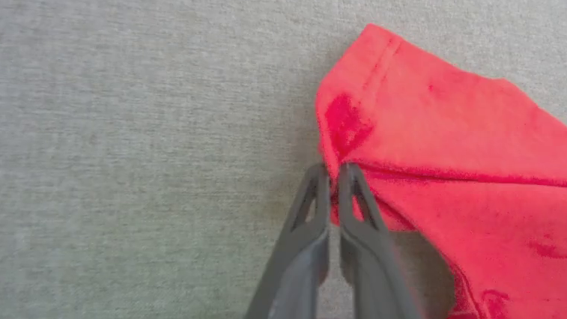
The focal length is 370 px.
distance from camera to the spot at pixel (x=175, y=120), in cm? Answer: Approximately 15 centimeters
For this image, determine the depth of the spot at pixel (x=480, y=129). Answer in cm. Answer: Approximately 18 centimeters
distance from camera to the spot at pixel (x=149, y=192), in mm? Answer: Approximately 144 millimeters
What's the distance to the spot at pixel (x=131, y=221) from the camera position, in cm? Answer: Approximately 14 centimeters
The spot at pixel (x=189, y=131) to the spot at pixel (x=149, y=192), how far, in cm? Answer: Approximately 3 centimeters
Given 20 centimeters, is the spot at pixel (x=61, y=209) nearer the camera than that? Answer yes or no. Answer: Yes
